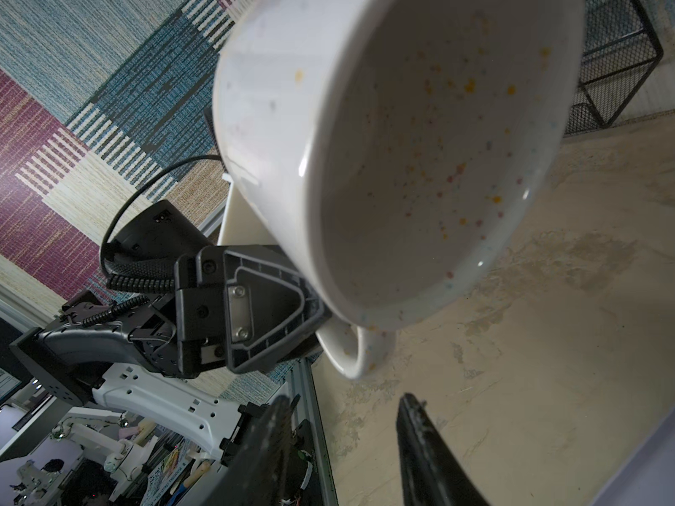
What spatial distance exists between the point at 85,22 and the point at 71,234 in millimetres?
398

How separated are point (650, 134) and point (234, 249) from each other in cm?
59.6

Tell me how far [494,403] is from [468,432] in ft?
0.144

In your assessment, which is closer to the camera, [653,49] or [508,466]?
[508,466]

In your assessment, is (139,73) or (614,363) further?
(139,73)

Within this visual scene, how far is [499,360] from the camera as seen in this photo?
354 mm

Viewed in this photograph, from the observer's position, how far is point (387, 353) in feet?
0.349

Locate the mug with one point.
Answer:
[382,153]

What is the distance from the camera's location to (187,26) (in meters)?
0.602

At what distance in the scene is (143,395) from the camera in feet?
1.289

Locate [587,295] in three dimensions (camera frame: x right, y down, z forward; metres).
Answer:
(0.292, 0.046, 0.325)

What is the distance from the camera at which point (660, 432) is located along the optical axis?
211 millimetres

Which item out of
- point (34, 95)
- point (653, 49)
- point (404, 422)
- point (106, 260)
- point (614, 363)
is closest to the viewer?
point (404, 422)

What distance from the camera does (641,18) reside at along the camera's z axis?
0.353m

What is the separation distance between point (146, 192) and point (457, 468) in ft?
2.465

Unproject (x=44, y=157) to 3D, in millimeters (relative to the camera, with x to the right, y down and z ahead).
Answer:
(-591, -181, 589)

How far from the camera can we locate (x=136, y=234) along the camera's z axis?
21.8 centimetres

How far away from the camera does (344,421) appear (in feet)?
1.625
